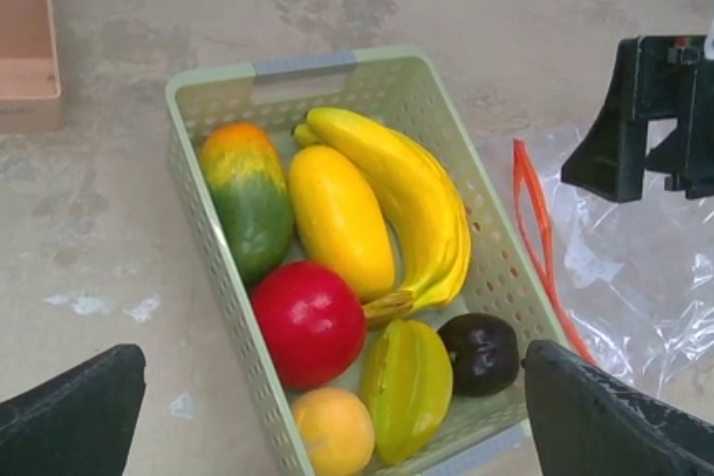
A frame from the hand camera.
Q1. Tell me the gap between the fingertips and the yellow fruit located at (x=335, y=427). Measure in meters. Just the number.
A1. 0.255

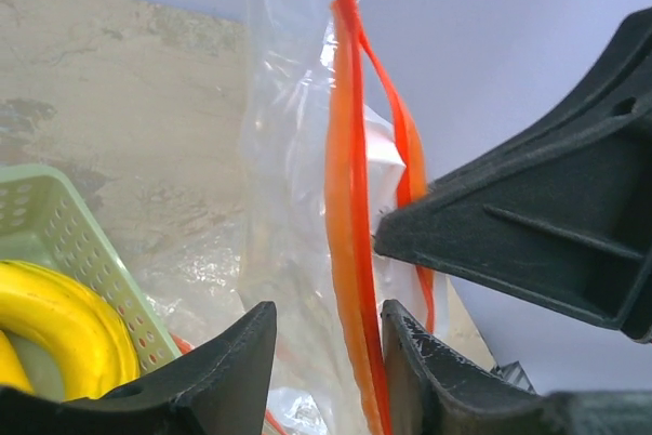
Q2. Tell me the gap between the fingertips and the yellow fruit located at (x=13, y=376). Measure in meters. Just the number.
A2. 0.244

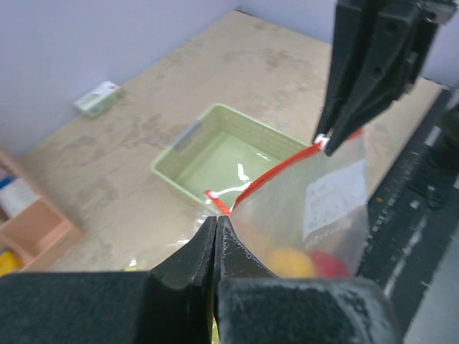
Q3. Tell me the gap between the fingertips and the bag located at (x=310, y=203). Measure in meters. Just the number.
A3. 0.150

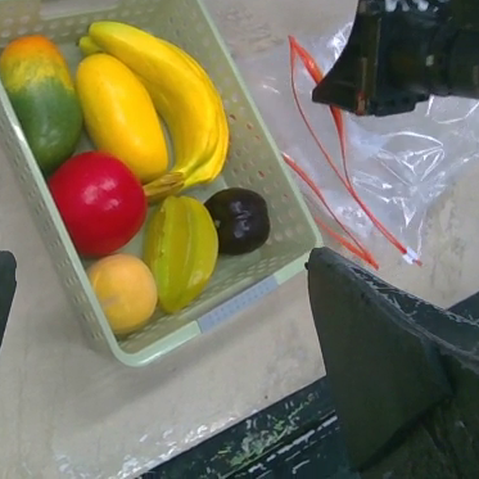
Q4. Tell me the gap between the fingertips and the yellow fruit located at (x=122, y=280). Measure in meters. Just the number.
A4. 0.229

